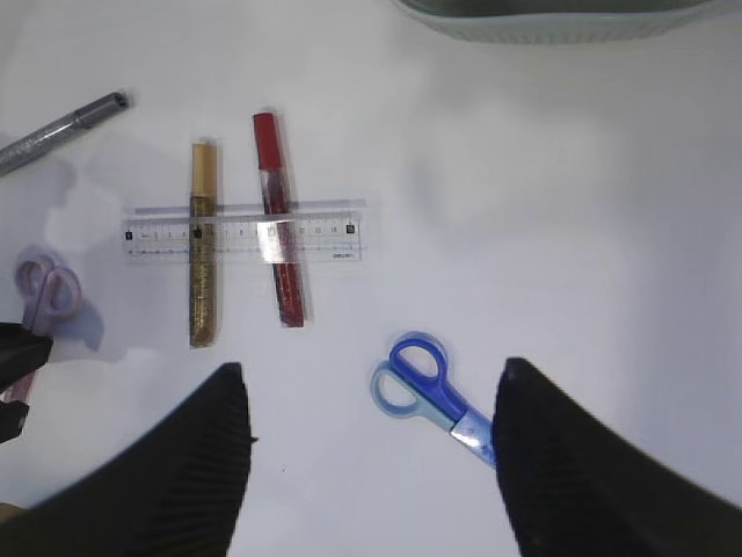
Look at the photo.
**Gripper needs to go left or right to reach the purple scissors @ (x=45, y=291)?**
left

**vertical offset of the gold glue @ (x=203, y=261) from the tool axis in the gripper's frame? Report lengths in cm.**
down 8.0 centimeters

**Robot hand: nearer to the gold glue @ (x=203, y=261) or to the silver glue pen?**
the gold glue

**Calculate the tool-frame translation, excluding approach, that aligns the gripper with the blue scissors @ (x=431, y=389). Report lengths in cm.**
right 4.0 centimeters; down 13.5 centimeters

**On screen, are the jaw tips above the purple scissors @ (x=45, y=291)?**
no

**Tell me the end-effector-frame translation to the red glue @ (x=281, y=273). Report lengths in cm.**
left 4.9 centimeters; down 8.0 centimeters; forward 21.4 centimeters

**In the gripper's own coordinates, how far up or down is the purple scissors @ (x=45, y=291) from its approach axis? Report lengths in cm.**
down 12.1 centimeters

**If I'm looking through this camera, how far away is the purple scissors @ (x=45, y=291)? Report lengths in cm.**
41.4 centimeters

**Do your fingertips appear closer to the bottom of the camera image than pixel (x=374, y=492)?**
no

